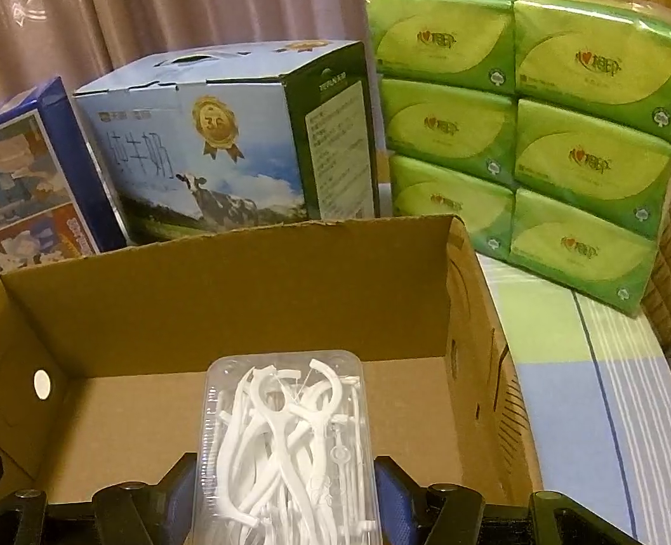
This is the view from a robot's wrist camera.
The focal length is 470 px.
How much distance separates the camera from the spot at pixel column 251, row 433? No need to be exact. 13 cm
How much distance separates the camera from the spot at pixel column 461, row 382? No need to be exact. 29 cm
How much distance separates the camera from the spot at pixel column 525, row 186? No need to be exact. 38 cm
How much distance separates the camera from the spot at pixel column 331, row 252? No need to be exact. 29 cm
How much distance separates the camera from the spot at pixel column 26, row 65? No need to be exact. 117 cm
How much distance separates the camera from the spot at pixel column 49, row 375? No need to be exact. 34 cm
